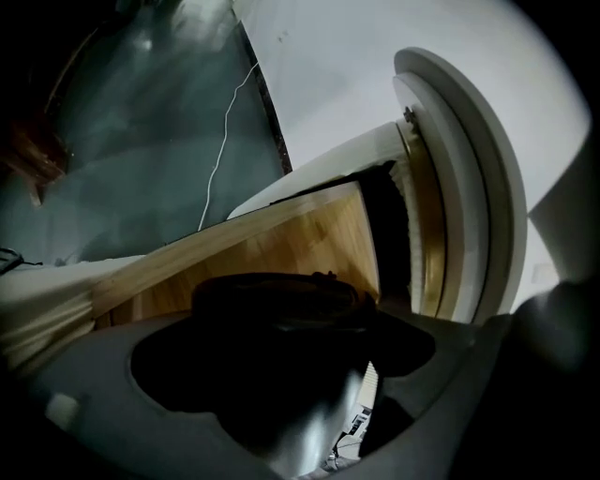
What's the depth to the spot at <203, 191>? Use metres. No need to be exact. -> 0.58 m
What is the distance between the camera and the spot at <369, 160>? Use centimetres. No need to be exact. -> 15 cm
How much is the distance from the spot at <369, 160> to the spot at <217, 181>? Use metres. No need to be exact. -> 0.70 m
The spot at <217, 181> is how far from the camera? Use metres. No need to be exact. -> 0.62 m
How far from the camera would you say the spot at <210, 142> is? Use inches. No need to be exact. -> 23 in
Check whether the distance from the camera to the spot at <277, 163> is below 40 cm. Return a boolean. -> False
